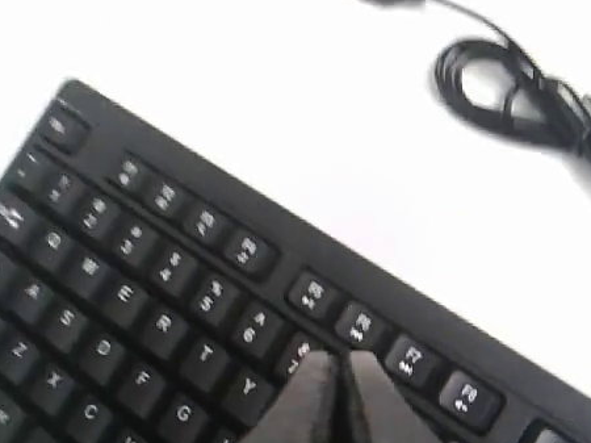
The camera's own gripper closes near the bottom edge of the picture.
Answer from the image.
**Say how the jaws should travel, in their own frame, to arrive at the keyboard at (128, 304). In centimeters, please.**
left: 7.1, then down: 2.3, then forward: 10.7

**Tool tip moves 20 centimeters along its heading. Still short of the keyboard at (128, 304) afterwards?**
no

